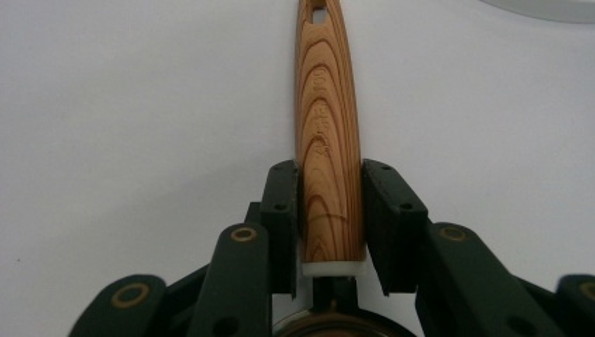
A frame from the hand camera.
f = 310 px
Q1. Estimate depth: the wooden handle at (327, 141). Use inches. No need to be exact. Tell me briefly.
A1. The wooden handle at (327, 141) sits about 4 inches away.

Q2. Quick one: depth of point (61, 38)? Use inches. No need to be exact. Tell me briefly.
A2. 5 inches.

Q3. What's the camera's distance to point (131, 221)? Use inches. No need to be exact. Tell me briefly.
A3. Estimated at 4 inches.

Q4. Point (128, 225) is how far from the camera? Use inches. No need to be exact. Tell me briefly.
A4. About 4 inches.

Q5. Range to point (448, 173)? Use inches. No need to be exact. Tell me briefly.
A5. 5 inches or so.

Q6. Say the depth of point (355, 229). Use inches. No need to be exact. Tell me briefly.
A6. 3 inches or so.

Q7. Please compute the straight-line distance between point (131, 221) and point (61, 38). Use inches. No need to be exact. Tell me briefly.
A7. Approximately 3 inches.

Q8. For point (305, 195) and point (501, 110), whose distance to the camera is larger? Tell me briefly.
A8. Point (501, 110) sits farther back.

